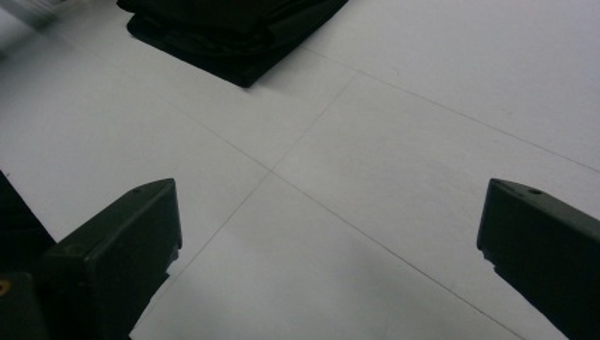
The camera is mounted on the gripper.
Given point (387, 296) and point (437, 150), return the one closer to the camera.
Answer: Point (387, 296)
Work out whether point (331, 293) or point (95, 29) is the more distant one.
Answer: Point (95, 29)
is point (290, 244) nearer to camera compared to point (85, 133)
Answer: Yes
From the camera's point of view, is point (174, 68) more than 20 in away?
Answer: No
distance from point (387, 296) to point (174, 68)?
Answer: Roughly 8.6 in
